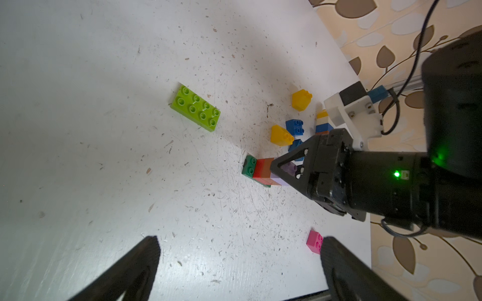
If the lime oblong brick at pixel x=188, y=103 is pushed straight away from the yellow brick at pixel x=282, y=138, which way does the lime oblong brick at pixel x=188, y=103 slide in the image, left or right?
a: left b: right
a
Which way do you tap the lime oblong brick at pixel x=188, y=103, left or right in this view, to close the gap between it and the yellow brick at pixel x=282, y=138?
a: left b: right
b
